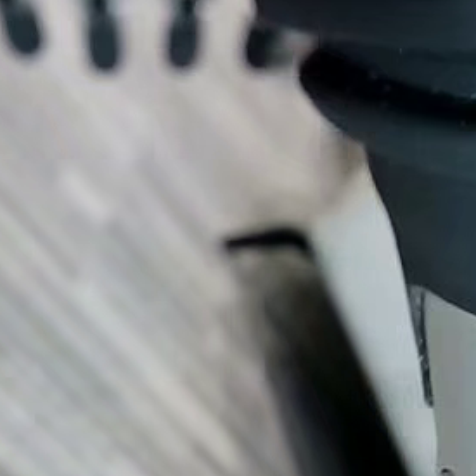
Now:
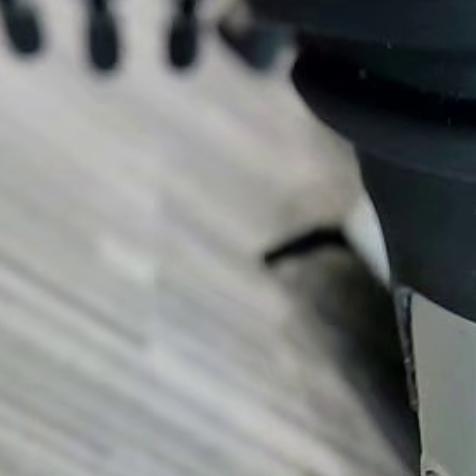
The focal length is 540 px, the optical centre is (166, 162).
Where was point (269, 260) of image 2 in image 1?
[229, 245]
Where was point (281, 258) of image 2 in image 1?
[242, 247]
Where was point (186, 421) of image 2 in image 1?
[92, 357]
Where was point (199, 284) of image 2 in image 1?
[150, 242]
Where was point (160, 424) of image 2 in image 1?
[65, 351]
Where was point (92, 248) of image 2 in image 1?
[53, 173]
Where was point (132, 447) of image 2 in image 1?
[30, 360]
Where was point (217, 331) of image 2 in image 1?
[153, 289]
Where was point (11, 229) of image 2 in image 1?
out of view
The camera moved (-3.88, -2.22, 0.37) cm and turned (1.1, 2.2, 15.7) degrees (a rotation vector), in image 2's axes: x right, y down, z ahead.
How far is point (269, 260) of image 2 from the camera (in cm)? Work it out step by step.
Same point in image 1: (229, 245)
Lens distortion: small
Without the rotation = (229, 245) rotated by (-1.1, -2.2, -15.7) degrees = (230, 238)
Parallax in x = 230 − 269 = -39 px
Pixels from centre = 230 − 166 = 64 px
Depth = (focal length × move right − pixels from centre × move ahead) ÷ parallax = (540 × (-3.88) − 64 × 0.37) ÷ (-39) = (-2095.2 − 23.68) ÷ (-39) = -2118.88 ÷ (-39) = 54.3 cm
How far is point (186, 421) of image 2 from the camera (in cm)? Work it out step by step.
Same point in image 1: (92, 357)
Lens distortion: small
Without the rotation = (92, 357) rotated by (-1.1, -2.2, -15.7) degrees = (128, 385)
Parallax in x = 128 − 186 = -58 px
Pixels from centre = 128 − 166 = -38 px
Depth = (focal length × move right − pixels from centre × move ahead) ÷ parallax = (540 × (-3.88) − (-38) × 0.37) ÷ (-58) = (-2095.2 − (-14.06)) ÷ (-58) = -2081.14 ÷ (-58) = 35.9 cm
